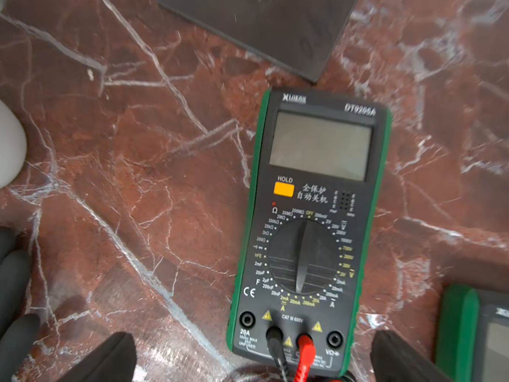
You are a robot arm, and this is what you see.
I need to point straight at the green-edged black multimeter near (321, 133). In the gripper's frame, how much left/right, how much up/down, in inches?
1.8in to the right and 2.1in up
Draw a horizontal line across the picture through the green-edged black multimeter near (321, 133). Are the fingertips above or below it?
below
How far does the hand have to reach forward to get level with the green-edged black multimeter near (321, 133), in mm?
103mm
